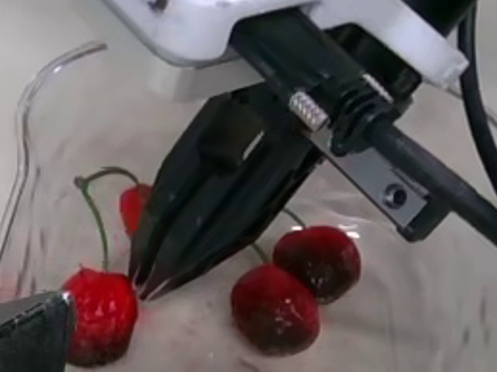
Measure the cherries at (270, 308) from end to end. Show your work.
Physical size ≈ 3.2 cm
Edge pixels: (241, 279), (307, 345)
Size in the image = √((307 - 241)² + (345 - 279)²) = 93 px
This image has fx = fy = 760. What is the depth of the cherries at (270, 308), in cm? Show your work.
Distance = focal length · physical size / size in the image = 760 · 3.2 / 93 = 26.2 cm
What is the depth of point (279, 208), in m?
0.229
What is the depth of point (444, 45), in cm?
17.5
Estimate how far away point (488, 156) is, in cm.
20.7
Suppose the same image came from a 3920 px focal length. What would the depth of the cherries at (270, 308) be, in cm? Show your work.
Distance = focal length · physical size / size in the image = 3920 · 3.2 / 93 = 134.9 cm
